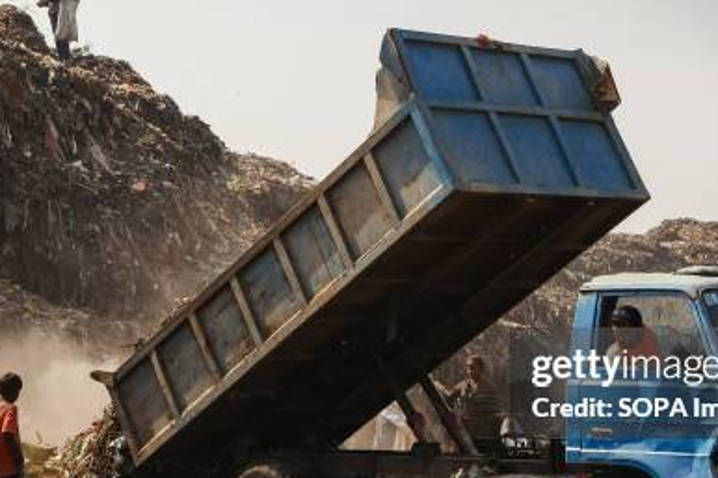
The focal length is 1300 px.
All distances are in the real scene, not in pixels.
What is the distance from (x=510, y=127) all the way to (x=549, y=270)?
1436 millimetres

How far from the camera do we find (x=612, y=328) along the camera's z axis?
715 centimetres

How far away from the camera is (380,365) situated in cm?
878

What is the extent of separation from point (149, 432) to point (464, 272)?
2445 mm

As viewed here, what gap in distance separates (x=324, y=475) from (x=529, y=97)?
2914mm

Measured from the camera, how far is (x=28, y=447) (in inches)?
417

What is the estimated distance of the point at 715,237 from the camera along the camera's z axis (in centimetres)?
2478

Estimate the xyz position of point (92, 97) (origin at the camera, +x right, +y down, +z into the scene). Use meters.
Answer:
(-3.64, -1.93, 17.96)

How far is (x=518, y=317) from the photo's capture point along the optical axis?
1823cm

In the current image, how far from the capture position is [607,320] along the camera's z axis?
7.22 m

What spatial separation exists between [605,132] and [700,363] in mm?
1774

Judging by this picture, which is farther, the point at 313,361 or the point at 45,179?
the point at 45,179

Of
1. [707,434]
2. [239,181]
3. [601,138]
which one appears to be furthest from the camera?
[239,181]

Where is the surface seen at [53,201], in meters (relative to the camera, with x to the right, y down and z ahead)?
(-3.73, -0.45, 16.02)

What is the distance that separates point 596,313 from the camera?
286 inches

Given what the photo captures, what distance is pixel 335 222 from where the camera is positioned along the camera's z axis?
7.70 meters

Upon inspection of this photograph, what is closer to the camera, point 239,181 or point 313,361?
point 313,361

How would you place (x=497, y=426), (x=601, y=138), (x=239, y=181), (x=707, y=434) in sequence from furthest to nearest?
(x=239, y=181)
(x=497, y=426)
(x=601, y=138)
(x=707, y=434)

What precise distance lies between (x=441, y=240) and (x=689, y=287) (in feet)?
4.85

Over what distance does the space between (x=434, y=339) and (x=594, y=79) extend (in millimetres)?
2146

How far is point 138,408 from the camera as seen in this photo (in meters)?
8.99

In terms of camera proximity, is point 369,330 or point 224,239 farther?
point 224,239

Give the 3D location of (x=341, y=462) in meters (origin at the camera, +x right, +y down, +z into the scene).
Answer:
(-0.12, 1.50, 8.73)
